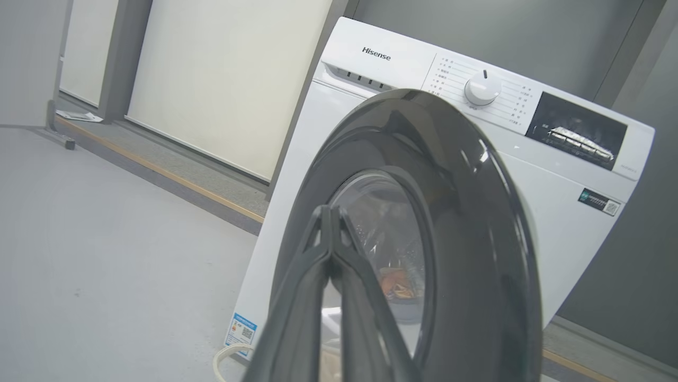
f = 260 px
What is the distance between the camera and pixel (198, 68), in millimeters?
1565 millimeters

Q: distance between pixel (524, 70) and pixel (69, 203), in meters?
1.992 meters

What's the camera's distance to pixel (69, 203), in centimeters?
98.2 centimeters

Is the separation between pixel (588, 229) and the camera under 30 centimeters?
no

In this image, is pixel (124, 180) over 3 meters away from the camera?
no

